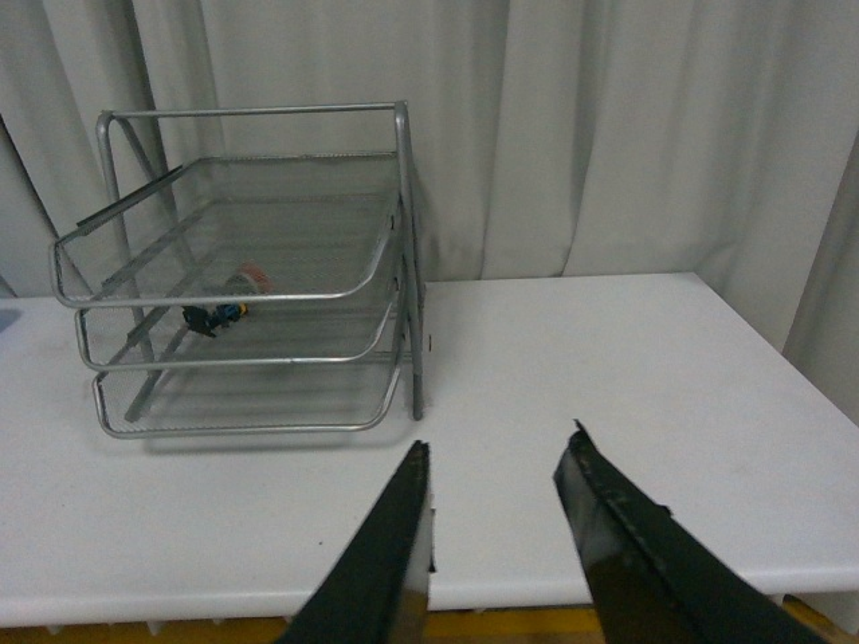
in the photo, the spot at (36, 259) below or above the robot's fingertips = above
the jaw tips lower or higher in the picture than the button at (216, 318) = lower
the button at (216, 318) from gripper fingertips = 42 centimeters
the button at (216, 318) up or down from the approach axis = down
